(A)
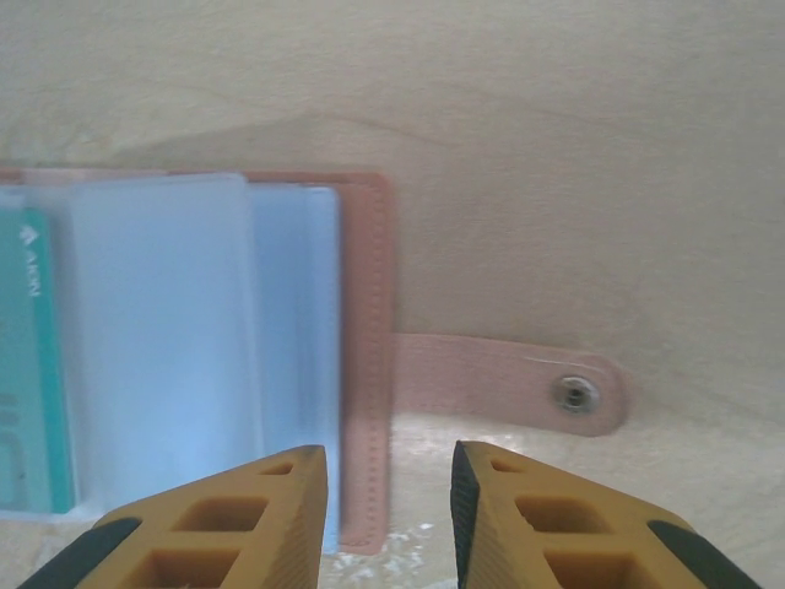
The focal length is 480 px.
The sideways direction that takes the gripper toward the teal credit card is left.
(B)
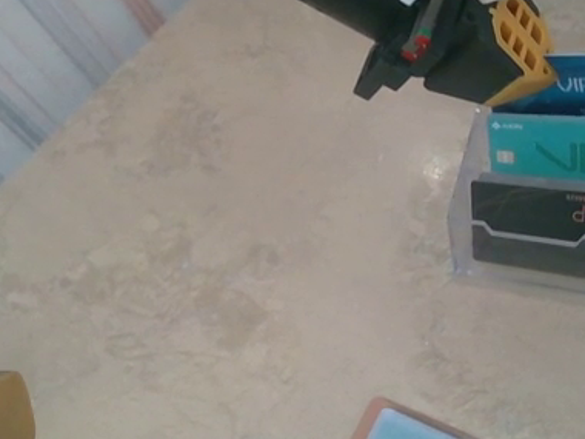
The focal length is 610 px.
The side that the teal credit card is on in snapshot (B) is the right.
